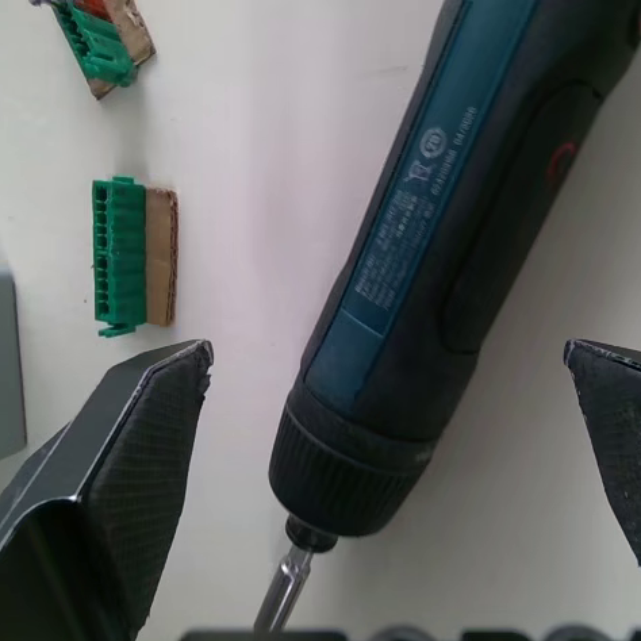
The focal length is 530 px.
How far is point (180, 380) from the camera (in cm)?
8.6
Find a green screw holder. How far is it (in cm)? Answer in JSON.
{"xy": [118, 199], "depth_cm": 16.5}
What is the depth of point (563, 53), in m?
0.094
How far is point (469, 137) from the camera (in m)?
0.100
